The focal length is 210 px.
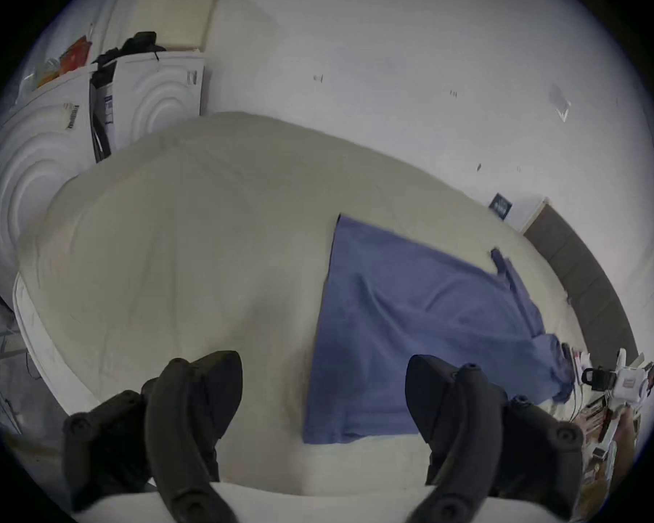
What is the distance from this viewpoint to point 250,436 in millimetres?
124

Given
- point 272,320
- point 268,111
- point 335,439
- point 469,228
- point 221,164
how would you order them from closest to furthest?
point 335,439 → point 272,320 → point 221,164 → point 469,228 → point 268,111

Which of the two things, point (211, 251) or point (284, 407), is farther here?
point (211, 251)

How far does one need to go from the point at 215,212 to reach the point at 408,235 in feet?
1.145

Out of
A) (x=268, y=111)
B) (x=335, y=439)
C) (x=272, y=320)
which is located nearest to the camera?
(x=335, y=439)

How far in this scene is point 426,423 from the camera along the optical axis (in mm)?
63

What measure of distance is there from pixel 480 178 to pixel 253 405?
138.9 centimetres

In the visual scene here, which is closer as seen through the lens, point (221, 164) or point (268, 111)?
point (221, 164)

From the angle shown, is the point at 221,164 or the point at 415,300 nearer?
the point at 415,300

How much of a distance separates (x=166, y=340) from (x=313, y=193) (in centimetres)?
34.4

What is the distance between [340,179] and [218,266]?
35.9cm

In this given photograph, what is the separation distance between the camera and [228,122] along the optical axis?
0.670 m

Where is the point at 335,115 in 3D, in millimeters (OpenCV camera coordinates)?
(44, -735, 872)

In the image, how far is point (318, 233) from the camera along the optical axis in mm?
310

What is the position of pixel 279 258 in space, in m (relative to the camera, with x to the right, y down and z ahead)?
(-0.061, -0.004, 0.259)

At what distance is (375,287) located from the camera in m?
0.258

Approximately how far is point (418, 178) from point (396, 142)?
29.9 centimetres

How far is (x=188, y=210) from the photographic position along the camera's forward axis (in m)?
0.268

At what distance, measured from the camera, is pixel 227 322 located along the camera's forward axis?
0.606 feet

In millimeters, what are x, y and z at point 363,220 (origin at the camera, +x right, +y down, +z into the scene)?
(66, -75, 370)

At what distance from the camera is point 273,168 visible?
425 mm

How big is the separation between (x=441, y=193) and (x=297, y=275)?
0.765 meters

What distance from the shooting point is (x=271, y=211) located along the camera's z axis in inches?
12.45
